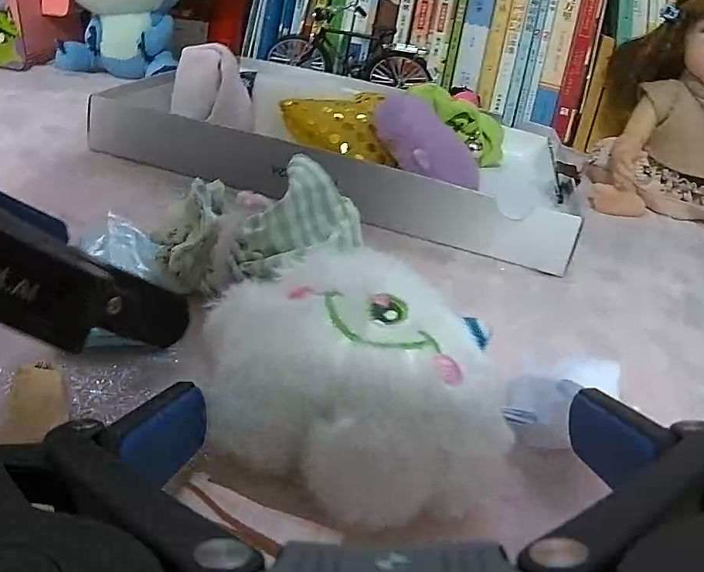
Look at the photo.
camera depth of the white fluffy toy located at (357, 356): 14.5 cm.
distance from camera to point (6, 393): 16.6 cm.
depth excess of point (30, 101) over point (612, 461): 29.2 cm.
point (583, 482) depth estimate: 17.3 cm.
